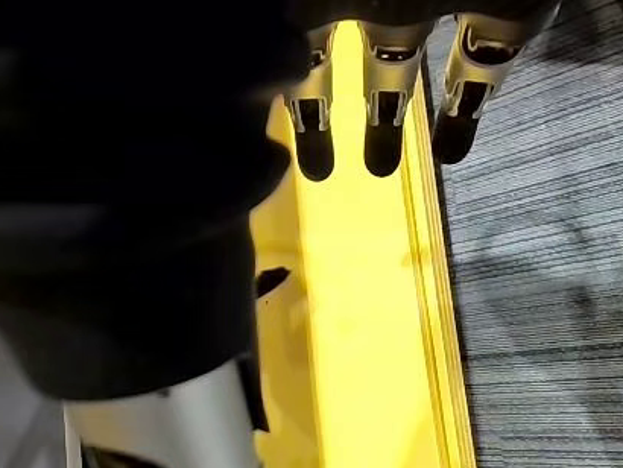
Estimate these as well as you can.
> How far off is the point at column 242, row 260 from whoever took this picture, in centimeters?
6.8 cm
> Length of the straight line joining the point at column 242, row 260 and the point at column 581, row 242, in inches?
22.6 in
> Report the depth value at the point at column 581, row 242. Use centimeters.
53.3 cm
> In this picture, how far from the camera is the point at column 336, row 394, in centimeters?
45.9 cm
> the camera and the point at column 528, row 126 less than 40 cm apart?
no
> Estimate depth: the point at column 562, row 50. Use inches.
21.6 in
